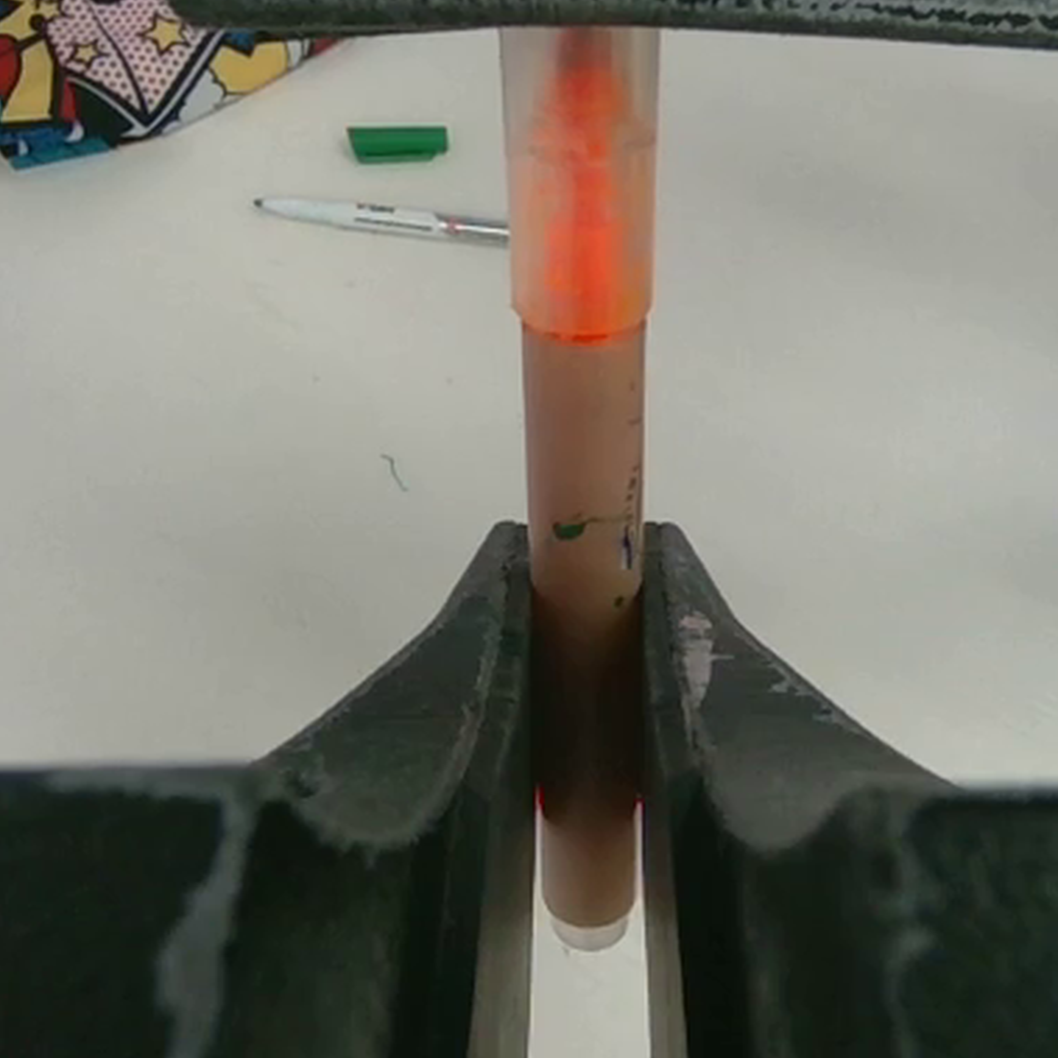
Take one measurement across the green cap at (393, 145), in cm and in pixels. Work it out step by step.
True size ~ 4.0 cm
Edge pixels: (350, 145), (448, 145)
Size in the image = 448 - 350 = 98 px
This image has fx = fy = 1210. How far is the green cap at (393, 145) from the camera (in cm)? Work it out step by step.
Depth = focal length * true size / size in the image = 1210 * 4.0 / 98 = 49.4 cm
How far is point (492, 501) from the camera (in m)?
0.44
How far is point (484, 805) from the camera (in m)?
0.07
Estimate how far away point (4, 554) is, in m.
0.41
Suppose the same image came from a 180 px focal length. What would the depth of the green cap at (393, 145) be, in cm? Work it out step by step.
Depth = focal length * true size / size in the image = 180 * 4.0 / 98 = 7.3 cm
